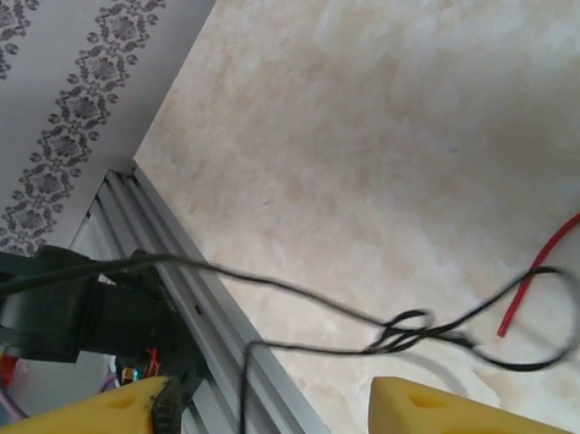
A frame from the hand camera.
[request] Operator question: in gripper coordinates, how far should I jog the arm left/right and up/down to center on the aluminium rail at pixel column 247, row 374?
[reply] Left by 1.6 cm, down by 18.1 cm
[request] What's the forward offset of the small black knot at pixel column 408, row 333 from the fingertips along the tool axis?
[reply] Around 14.0 cm
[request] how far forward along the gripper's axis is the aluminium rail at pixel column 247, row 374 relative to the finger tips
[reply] Around 19.6 cm
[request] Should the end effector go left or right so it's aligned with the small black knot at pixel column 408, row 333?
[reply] Right
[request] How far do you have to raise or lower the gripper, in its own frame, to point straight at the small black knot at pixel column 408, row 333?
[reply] Down by 9.7 cm
